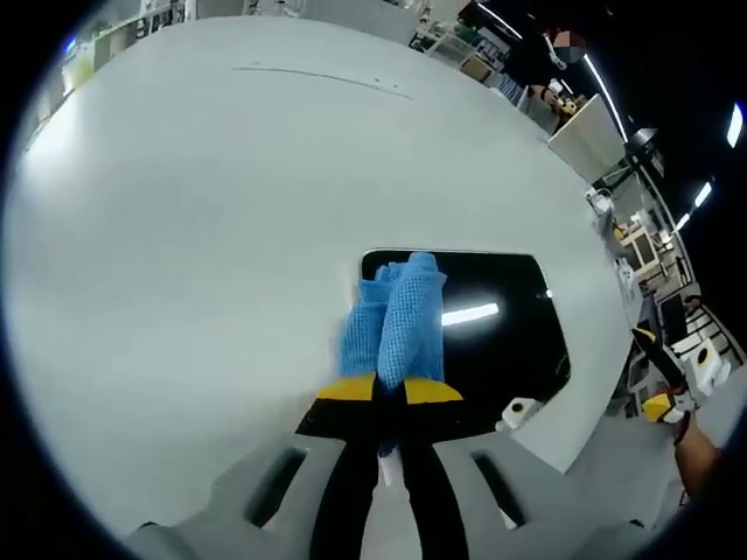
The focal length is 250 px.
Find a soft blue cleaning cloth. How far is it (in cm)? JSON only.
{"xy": [392, 337], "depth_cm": 11.9}
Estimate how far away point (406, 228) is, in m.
0.194
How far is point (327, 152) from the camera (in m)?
0.196
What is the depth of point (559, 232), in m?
0.371
